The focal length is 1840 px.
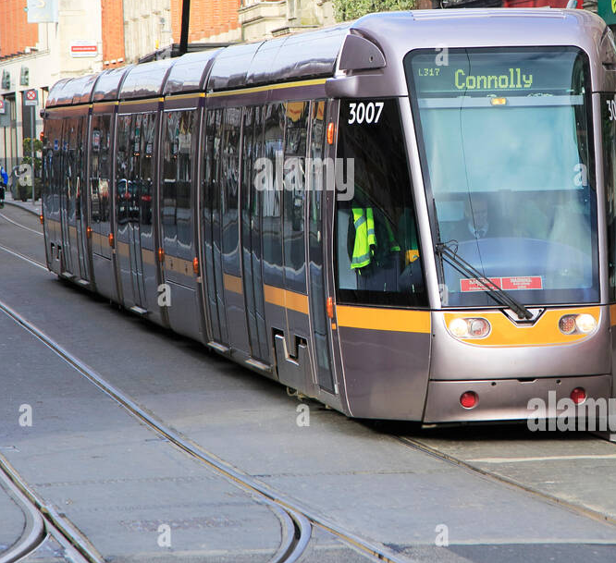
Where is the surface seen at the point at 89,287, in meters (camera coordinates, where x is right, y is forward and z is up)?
(-2.98, 25.11, -0.08)

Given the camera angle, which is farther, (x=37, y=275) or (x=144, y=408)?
(x=37, y=275)

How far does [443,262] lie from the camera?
1227 cm

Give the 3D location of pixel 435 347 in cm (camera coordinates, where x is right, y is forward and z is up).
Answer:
(84, 1223, -43)

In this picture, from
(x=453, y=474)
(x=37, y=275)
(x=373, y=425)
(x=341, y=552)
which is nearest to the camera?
(x=341, y=552)

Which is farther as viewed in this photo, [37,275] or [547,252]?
[37,275]

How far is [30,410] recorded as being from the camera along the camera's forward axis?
47.3 ft

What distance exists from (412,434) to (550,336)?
1419 millimetres

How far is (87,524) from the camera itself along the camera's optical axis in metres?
9.65

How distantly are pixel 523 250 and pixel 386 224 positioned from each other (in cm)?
94

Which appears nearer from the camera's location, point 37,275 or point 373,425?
point 373,425

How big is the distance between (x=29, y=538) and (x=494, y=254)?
4.29m

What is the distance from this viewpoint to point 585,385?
40.9 ft

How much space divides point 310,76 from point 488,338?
2.83 meters

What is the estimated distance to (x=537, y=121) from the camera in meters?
12.5

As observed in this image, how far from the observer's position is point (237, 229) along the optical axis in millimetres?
16071

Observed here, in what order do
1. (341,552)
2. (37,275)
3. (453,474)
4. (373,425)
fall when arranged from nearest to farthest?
(341,552) < (453,474) < (373,425) < (37,275)

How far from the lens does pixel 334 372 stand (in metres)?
13.1

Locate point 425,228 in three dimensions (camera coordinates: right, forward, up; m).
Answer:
(0.79, 12.29, 0.35)

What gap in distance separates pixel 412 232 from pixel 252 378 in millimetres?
4691

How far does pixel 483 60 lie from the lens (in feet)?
41.4

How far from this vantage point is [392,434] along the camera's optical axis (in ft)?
43.3

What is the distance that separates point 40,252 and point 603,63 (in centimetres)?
2575
